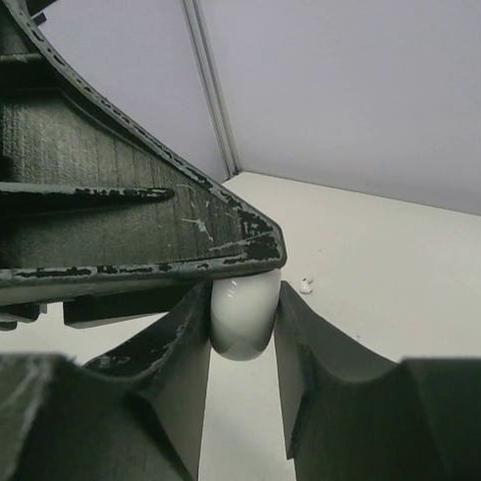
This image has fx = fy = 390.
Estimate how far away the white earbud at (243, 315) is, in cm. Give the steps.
Real span ≈ 1.9 cm
Edge pixels: (210, 315), (275, 315)
Span in pixels = 275 - 210 = 65 px
Depth = focal length · real span / span in pixels = 390 · 1.9 / 65 = 11.4 cm
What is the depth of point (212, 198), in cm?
10.7
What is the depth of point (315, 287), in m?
0.506
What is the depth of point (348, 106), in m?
0.648
